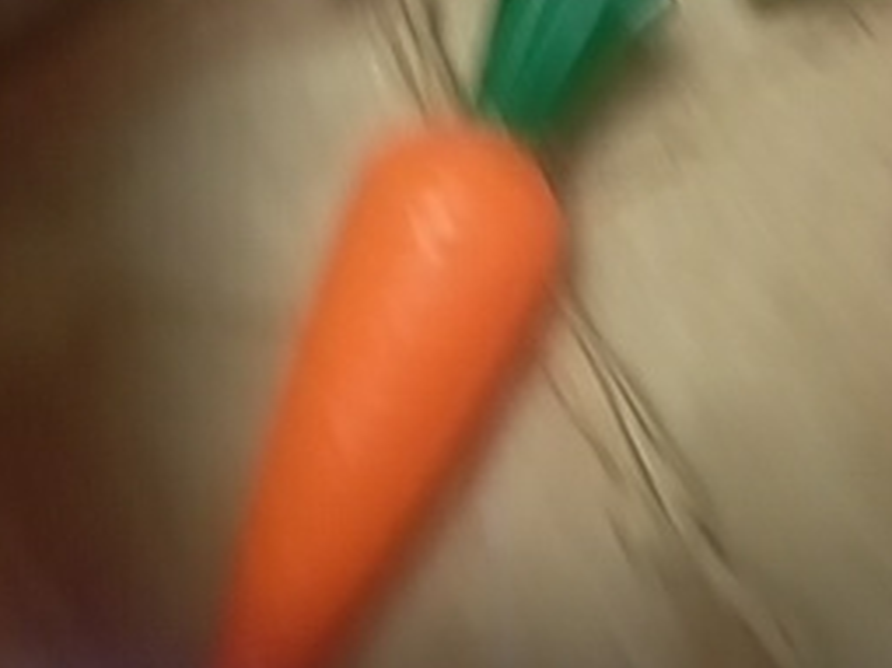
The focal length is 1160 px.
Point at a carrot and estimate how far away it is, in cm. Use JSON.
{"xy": [442, 267], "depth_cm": 14.9}
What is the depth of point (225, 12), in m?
0.17
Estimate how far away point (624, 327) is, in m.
0.18
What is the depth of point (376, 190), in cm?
15.0
